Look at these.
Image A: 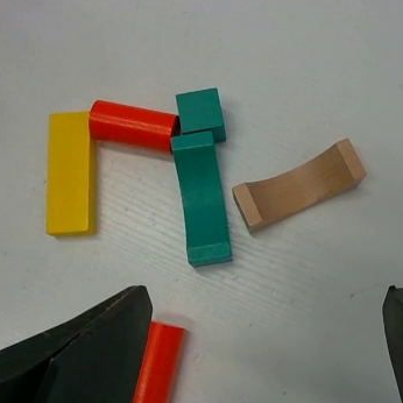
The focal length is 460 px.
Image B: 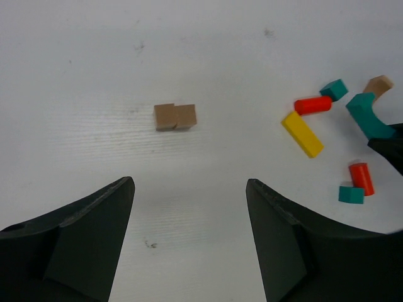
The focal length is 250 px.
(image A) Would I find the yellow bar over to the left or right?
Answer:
Left.
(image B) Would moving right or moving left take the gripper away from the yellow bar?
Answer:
Left.
